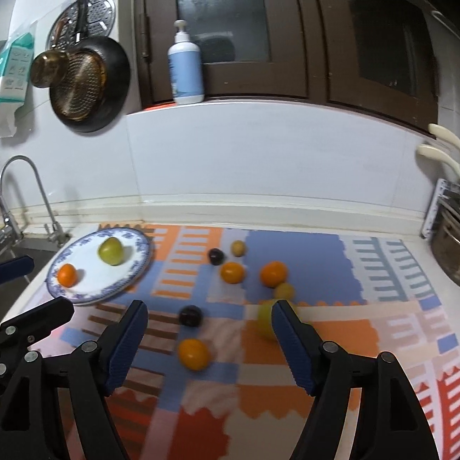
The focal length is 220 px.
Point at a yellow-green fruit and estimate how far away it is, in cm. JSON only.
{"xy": [110, 251], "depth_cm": 35.1}
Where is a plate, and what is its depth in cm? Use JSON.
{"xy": [101, 280], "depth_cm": 33.6}
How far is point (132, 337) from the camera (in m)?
0.090
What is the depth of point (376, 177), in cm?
34.7
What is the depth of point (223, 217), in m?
0.457
